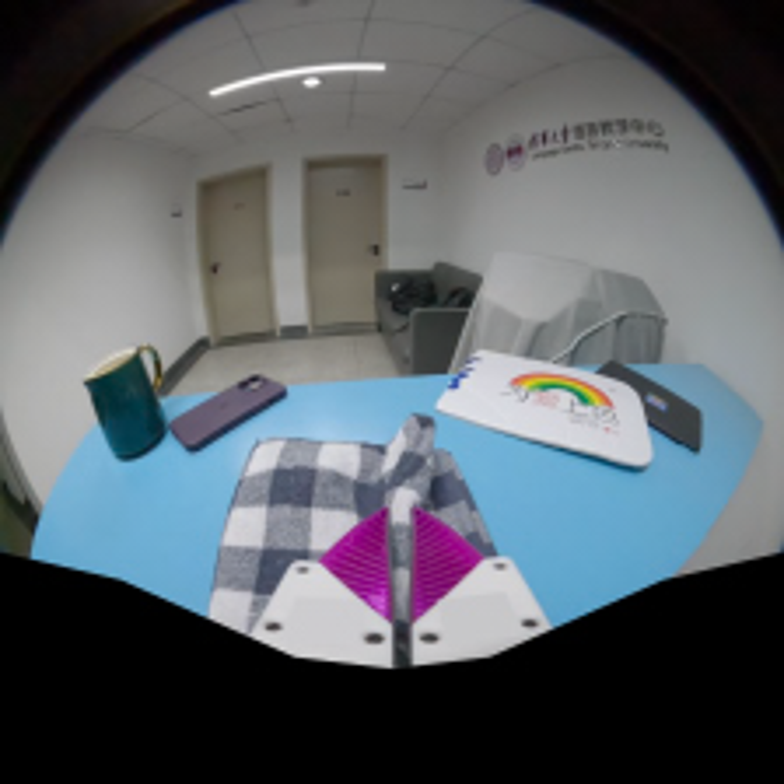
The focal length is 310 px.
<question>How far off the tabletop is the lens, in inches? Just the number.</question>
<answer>8.2</answer>
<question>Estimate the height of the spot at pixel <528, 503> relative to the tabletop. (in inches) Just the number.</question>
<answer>0.0</answer>
